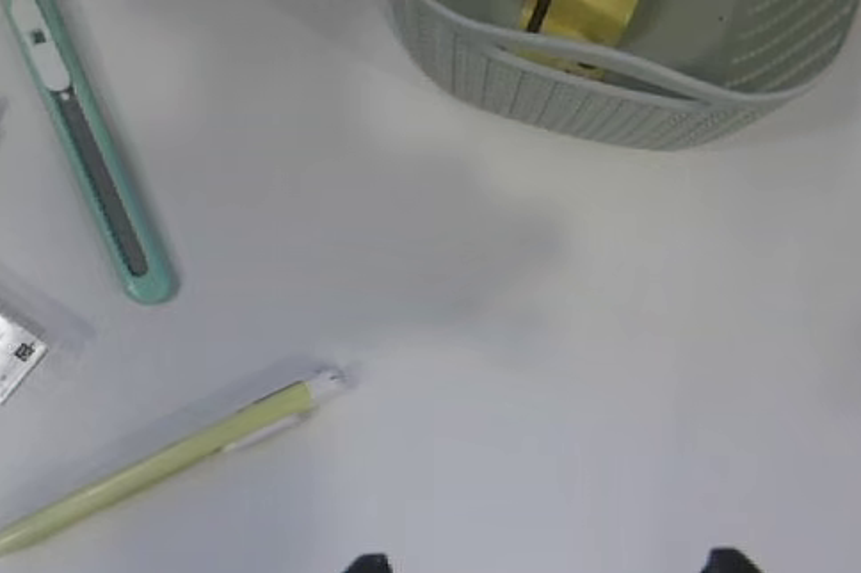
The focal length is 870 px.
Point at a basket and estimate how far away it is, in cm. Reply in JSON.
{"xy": [566, 98], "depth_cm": 28.2}
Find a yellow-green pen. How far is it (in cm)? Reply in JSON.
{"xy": [159, 467], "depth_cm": 30.0}
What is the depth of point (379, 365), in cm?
32.6
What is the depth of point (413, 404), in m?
0.327
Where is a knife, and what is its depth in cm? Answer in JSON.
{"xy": [86, 150], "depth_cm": 30.4}
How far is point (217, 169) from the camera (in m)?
0.320
